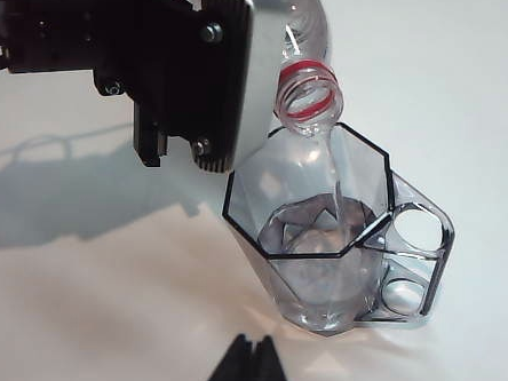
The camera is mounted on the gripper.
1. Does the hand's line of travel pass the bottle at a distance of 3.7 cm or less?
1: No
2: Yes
2
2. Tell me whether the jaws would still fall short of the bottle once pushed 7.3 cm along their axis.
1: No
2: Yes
2
